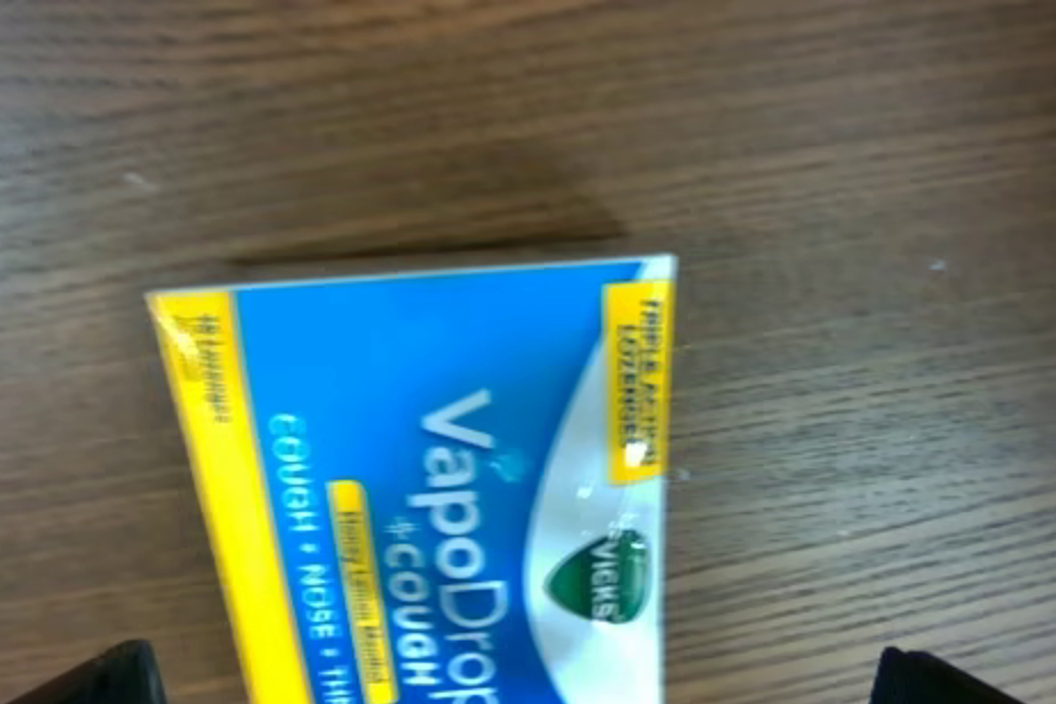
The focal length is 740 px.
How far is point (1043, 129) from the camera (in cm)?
14.2
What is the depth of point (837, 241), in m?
0.15
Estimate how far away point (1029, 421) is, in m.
0.17
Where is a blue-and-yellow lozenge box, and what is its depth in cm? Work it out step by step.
Position in the image: (424, 410)
Edges: (217, 557), (662, 523)
Apparent size = √((662 − 217)² + (557 − 523)²) = 446 px
Physical size ≈ 7.5 cm
Distance from the camera = focal length × physical size ÷ apparent size = 740 × 7.5 ÷ 446 = 12.4 cm
